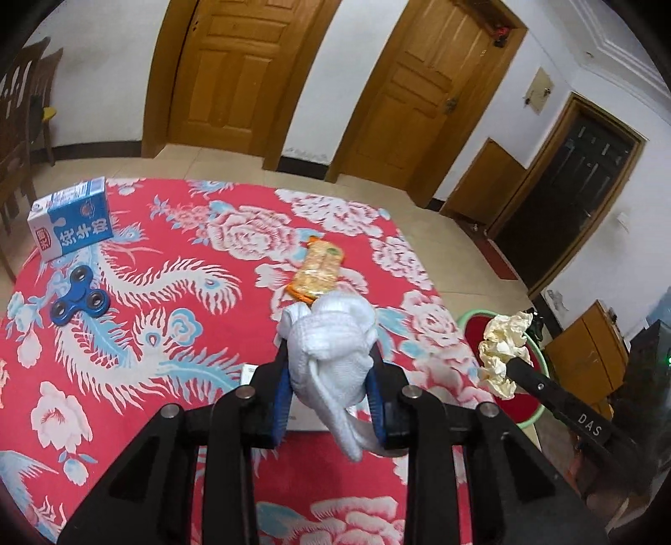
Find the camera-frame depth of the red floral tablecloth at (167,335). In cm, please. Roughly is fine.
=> 18cm or so.
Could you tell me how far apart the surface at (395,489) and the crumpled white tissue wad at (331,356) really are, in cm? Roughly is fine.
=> My estimate is 17cm.
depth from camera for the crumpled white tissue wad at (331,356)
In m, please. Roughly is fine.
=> It's roughly 0.09m from the lens.
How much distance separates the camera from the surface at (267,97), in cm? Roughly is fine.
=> Somewhere near 138cm.
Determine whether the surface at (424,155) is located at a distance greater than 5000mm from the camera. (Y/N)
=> N
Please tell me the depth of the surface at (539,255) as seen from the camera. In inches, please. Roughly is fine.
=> I'd estimate 77in.
